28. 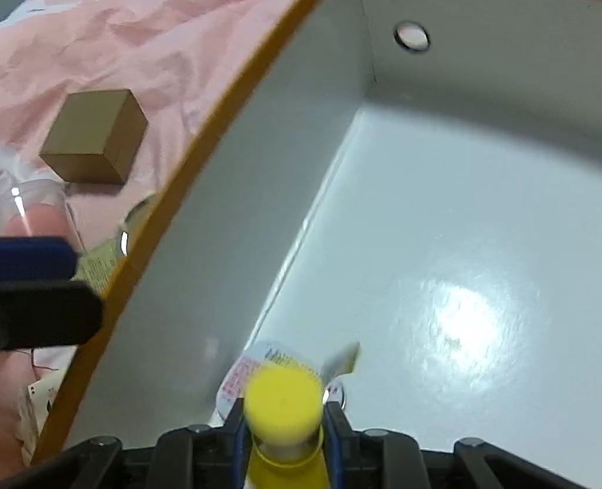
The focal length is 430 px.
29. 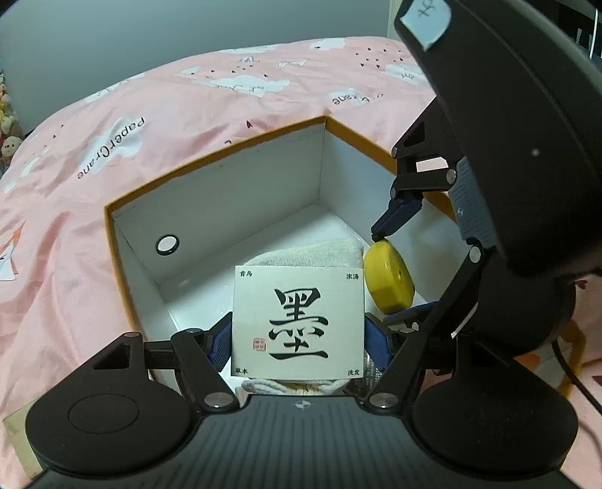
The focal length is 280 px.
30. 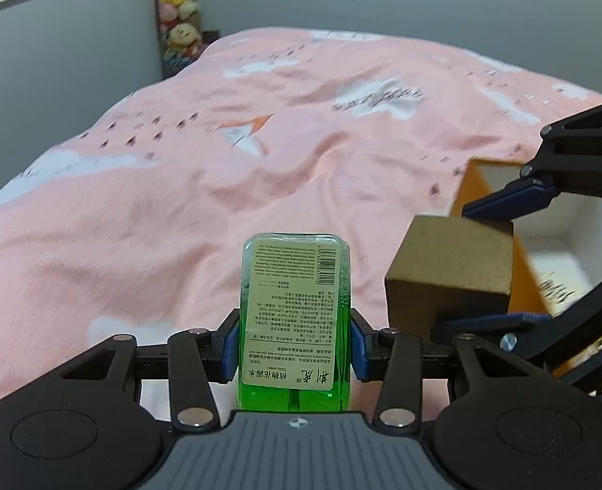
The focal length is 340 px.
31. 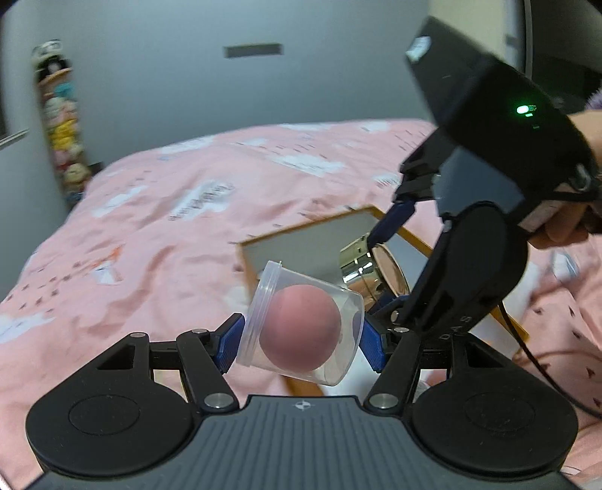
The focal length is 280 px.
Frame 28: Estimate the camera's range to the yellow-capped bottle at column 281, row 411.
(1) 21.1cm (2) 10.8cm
2
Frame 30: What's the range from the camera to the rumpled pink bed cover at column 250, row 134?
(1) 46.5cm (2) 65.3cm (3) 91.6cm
1
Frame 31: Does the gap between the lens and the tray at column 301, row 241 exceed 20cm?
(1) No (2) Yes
2
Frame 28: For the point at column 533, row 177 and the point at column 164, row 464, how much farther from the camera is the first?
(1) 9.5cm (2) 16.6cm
2
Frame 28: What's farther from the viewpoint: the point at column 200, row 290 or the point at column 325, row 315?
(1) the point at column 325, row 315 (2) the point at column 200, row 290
1
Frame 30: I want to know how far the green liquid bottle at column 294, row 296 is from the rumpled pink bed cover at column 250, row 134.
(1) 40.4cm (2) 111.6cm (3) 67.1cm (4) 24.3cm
1
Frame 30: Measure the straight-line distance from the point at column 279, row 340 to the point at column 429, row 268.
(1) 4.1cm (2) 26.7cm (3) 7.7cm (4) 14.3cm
3
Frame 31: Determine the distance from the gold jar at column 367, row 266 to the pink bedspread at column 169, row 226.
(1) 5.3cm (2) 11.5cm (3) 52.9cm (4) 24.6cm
3
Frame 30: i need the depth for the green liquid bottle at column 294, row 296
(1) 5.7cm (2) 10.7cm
2
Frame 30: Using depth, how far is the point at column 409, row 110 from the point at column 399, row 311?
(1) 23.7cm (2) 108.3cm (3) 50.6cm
3
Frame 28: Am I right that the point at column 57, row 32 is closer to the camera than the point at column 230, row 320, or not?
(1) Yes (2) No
2
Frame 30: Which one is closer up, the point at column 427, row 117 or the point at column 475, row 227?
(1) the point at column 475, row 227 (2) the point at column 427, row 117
1
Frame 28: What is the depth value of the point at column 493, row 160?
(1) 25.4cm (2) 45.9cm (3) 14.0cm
1
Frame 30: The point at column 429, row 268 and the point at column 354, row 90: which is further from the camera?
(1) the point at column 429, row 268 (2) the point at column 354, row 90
2
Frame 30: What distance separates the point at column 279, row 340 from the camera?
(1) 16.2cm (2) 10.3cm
2
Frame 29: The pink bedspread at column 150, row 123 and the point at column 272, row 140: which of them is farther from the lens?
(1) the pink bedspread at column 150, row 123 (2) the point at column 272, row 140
1
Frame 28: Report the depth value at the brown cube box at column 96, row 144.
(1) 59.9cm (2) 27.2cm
2
